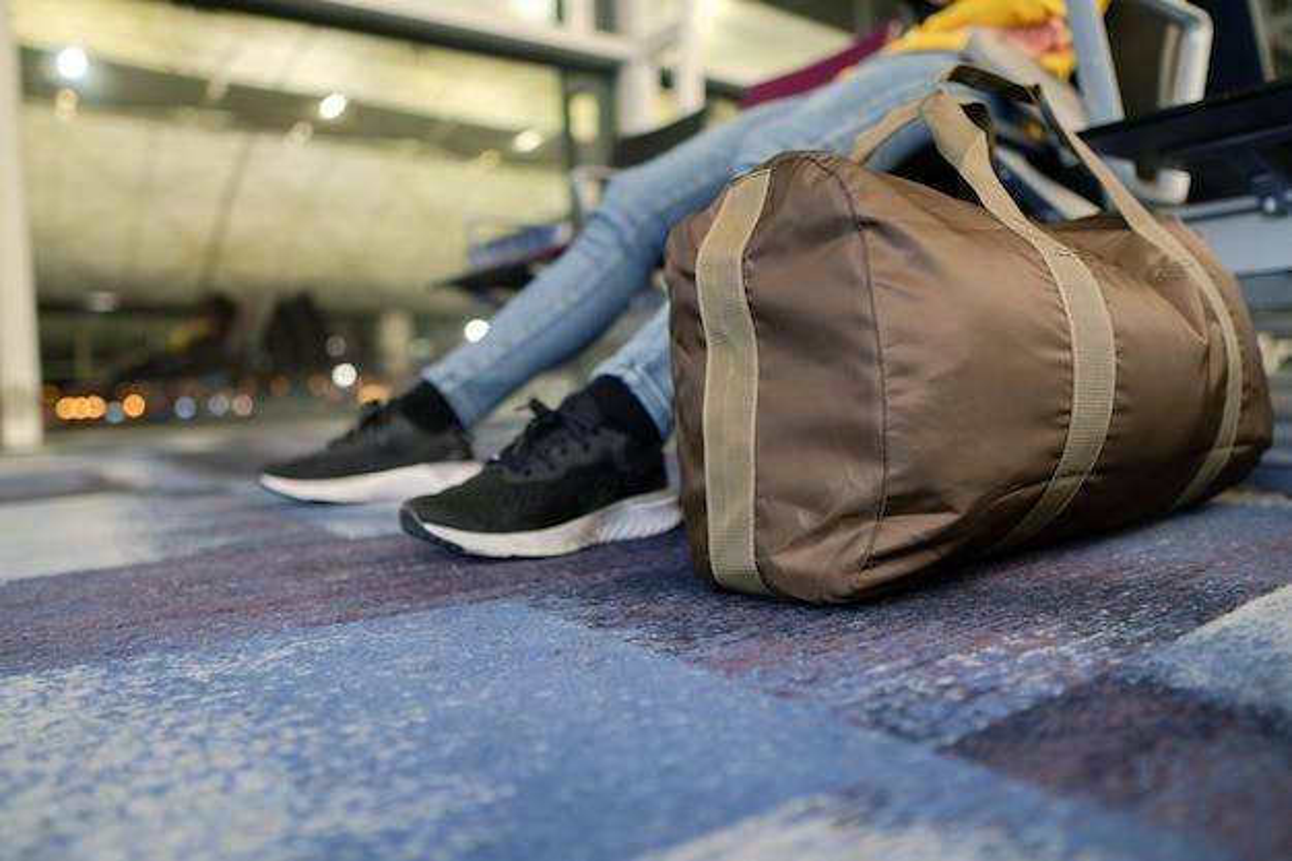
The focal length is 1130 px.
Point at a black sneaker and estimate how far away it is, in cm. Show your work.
Position in the image: (554, 492)
Edges: (401, 523), (663, 467)
Span in pixels = sqrt((663 - 401)^2 + (523 - 467)^2) = 268 px
Actual span ≈ 24.3 cm
Depth = focal length * actual span / span in pixels = 1130 * 24.3 / 268 = 102.5 cm
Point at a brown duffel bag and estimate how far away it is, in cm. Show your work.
Position in the image: (940, 368)
Edges: (680, 385), (1253, 347)
Span in pixels = sqrt((1253 - 680)^2 + (385 - 347)^2) = 574 px
Actual span ≈ 40.8 cm
Depth = focal length * actual span / span in pixels = 1130 * 40.8 / 574 = 80.3 cm
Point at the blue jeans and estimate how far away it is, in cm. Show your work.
Position in the image: (649, 230)
Edges: (450, 403), (950, 52)
Span in pixels = sqrt((950 - 450)^2 + (403 - 52)^2) = 611 px
Actual span ≈ 67.9 cm
Depth = focal length * actual span / span in pixels = 1130 * 67.9 / 611 = 125.6 cm
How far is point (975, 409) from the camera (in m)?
0.768
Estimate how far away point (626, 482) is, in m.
1.069
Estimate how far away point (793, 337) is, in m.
0.798
